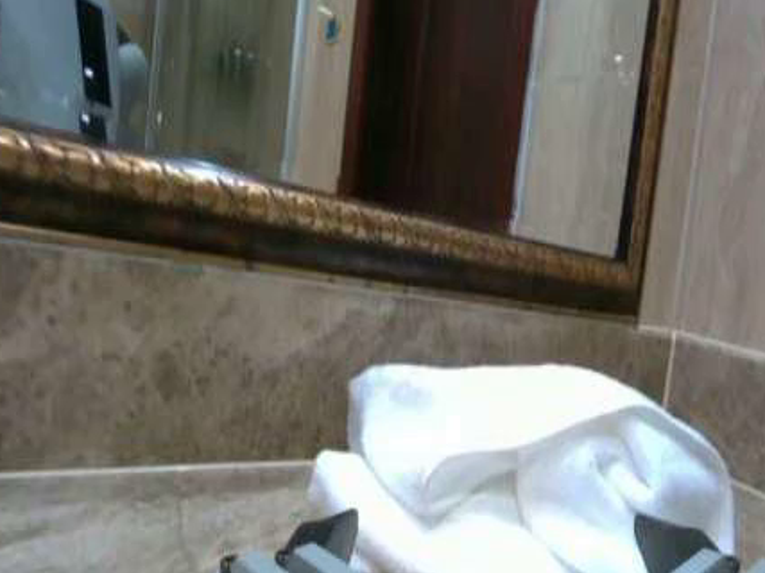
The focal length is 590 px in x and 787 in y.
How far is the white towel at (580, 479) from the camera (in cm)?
37.9
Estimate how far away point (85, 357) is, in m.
0.395
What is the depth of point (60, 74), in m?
0.963
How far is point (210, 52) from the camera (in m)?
1.801
